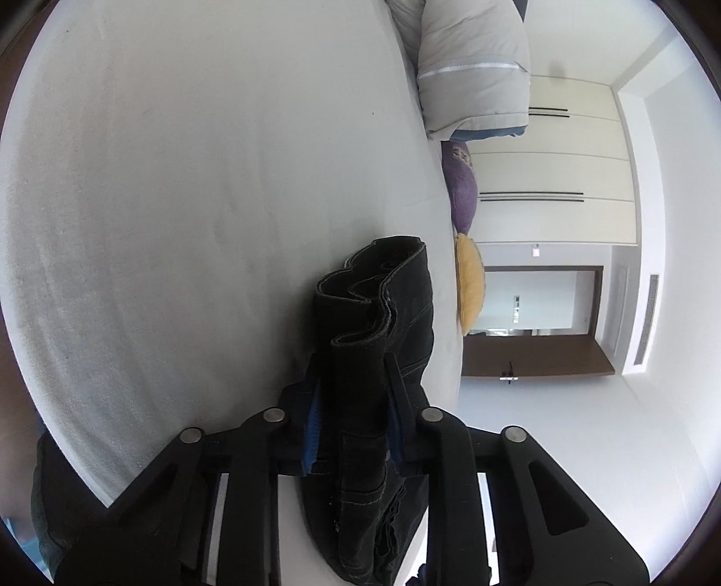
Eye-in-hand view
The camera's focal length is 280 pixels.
**Which has the lower depth value, the surface at (x=417, y=449) or the surface at (x=488, y=114)?**
surface at (x=417, y=449)

**Find the depth of the surface at (x=498, y=301). Report lengths in cm. Number only.**
314

**The surface at (x=499, y=424) — depth, in cm? Number only.**
167

**dist the surface at (x=354, y=405) to the surface at (x=460, y=447), in cm? Number only.**
5

**Tell me the distance from the viewpoint to the surface at (x=460, y=447). Report lengths in cm. Number only.**
7

**What's the distance from my viewpoint to the surface at (x=354, y=405), in cm? Number only.**
10

**Work out how far the surface at (x=484, y=436) is from the camera's viewpoint. Report lengths in cm. Number only.**
7

